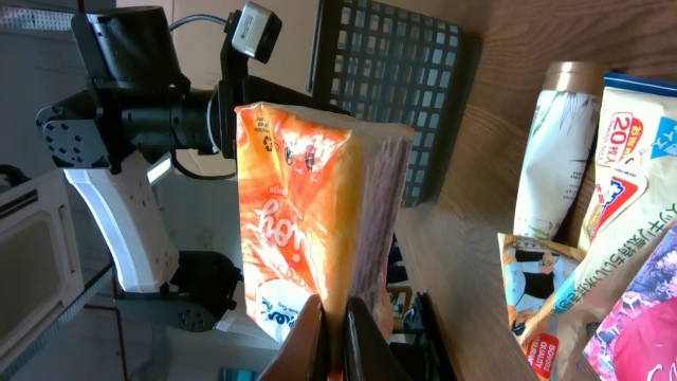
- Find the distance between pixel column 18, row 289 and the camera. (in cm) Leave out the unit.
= 240.3
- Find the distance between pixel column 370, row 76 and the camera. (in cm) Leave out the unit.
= 57.3
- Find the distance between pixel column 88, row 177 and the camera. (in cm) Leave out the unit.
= 33.2
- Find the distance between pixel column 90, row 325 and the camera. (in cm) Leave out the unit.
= 337.7
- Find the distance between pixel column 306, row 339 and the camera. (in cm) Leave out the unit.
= 6.8
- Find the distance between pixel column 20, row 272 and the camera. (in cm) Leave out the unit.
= 241.1
